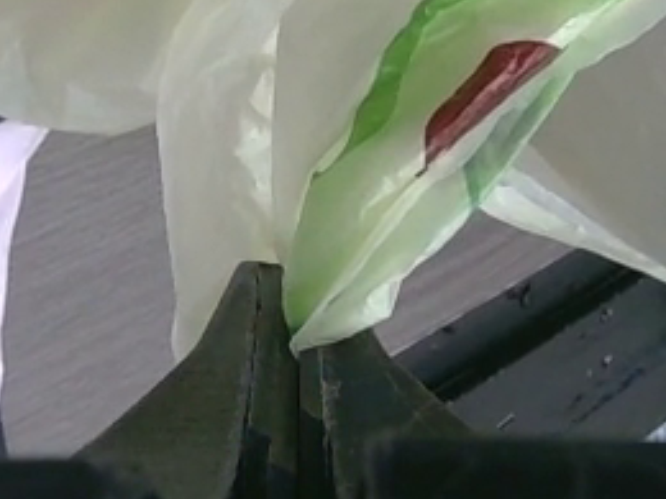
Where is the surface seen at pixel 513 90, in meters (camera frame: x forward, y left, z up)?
(0.119, -0.021, 0.019)

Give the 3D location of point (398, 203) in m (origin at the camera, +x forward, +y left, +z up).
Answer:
(0.117, -0.007, 0.005)

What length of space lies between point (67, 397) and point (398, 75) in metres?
0.283

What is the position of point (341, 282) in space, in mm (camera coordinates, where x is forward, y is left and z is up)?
(117, -1, -4)

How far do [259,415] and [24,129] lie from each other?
25.1cm

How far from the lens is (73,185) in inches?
13.76

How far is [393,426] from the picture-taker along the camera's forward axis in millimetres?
88

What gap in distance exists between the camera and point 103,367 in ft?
1.234

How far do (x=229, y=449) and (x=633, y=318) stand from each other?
0.549m

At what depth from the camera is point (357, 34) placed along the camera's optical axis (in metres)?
0.117

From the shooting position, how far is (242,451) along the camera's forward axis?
3.19 inches

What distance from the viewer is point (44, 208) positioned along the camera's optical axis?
345 millimetres

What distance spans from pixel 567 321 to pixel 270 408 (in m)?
0.486

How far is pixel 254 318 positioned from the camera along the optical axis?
0.120 m

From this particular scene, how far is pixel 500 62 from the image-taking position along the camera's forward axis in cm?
11.8

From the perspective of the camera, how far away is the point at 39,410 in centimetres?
36.4
